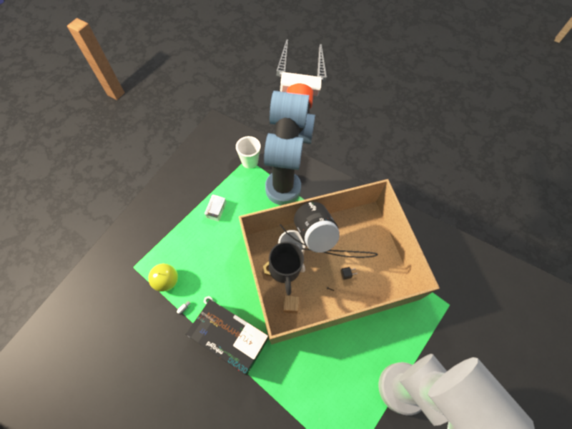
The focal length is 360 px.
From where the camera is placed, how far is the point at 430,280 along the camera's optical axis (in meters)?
0.84

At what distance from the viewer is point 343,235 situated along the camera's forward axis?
100.1cm

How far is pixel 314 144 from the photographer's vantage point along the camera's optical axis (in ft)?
6.95

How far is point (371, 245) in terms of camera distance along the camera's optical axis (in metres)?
0.99

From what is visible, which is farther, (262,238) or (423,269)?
(262,238)

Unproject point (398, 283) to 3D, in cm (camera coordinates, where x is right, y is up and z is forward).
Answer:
(29.5, -18.1, 94.6)

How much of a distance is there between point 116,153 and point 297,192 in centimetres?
147.2

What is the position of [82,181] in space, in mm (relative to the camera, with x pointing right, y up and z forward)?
(-1116, 182, 1980)

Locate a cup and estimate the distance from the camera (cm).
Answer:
[248,149], 108.5 cm

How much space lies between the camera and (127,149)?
207.7 centimetres

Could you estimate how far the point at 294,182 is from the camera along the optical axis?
1.03 metres

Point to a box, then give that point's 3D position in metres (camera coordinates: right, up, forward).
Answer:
(227, 336), at (-0.133, -0.279, 0.825)

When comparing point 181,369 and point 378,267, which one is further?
point 378,267

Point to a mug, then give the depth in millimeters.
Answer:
(285, 263), 878 millimeters

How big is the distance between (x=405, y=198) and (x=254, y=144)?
46.47 inches

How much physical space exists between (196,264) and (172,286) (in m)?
0.09

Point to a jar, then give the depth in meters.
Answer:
[317, 227], 0.819 meters

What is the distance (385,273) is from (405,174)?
1.22 meters

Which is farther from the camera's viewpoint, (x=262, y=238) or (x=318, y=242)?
(x=262, y=238)

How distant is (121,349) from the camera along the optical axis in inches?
34.13

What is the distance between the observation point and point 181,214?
1023mm
